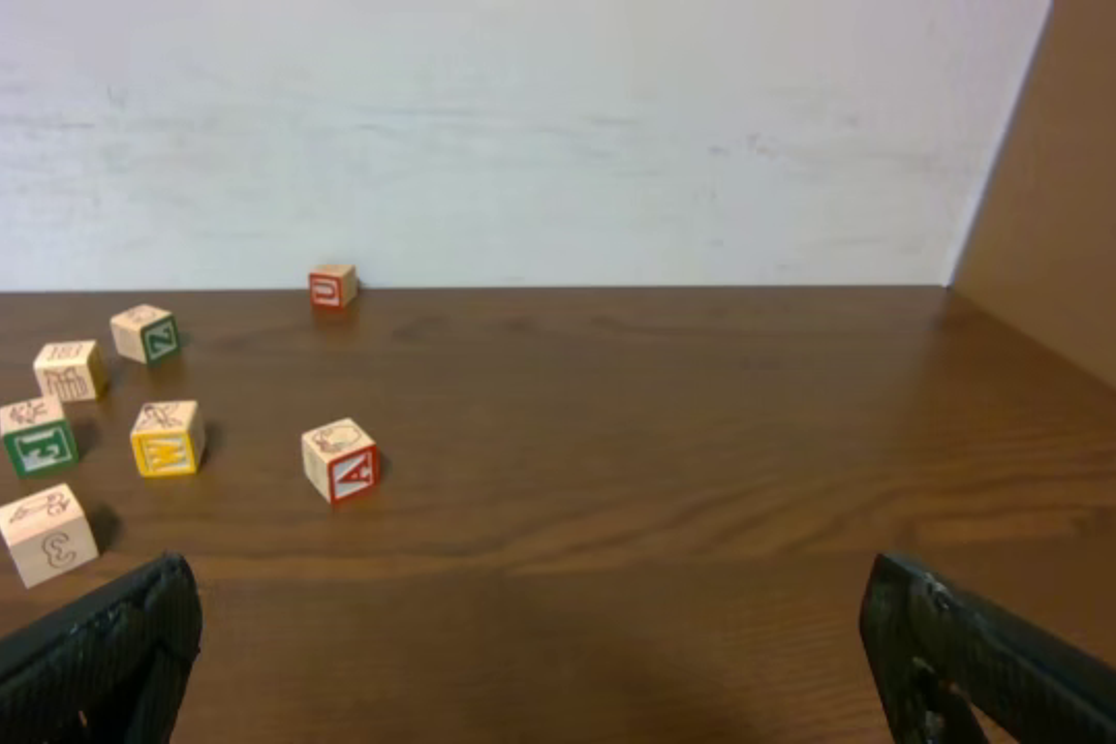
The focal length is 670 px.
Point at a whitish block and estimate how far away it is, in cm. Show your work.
Position in the image: (40, 523)
Edges: (30, 496), (62, 570)
Span in the image = √((62 - 30)² + (570 - 496)²) = 81 px
Actual span ≈ 3.7 cm
Depth = focal length × actual span / span in the image = 670 × 3.7 / 81 = 30.6 cm
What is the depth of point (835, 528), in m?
0.364
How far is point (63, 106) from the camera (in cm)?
50.4
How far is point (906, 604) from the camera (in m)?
0.085
